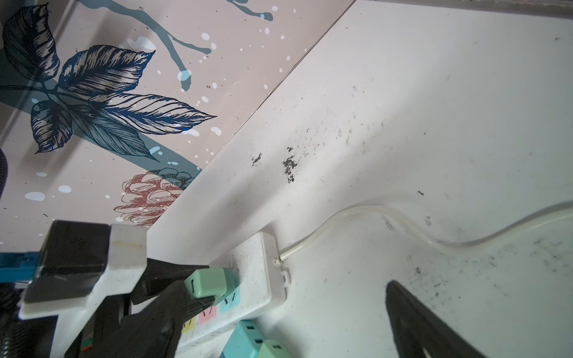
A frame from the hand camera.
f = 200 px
The gripper needs to line up with the teal socket near (230, 300); what side-to-side move does that take? A rough figure will do.
Left 6 cm
To aim at the teal socket near (230, 300), must I shift up or down in what my camera sees?
Down
How far in front of the tool tip does the teal socket near (230, 300) sit along the tool axis, ignoring sideways offset? A rough figure will do.
Roughly 9 cm
